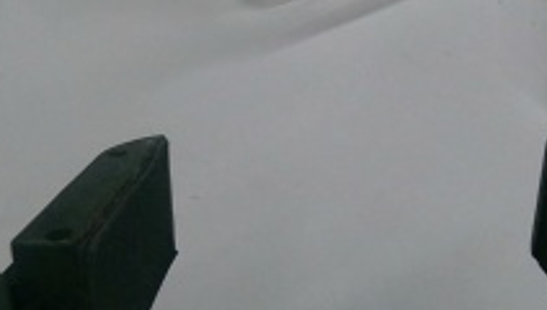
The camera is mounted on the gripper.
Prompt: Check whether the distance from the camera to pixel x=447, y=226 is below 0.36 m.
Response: Yep.

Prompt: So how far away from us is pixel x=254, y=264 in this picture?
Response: 0.183 m.

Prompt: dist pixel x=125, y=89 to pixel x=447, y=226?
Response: 0.144 m.

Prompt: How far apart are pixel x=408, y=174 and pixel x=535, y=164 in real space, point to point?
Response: 0.049 m.

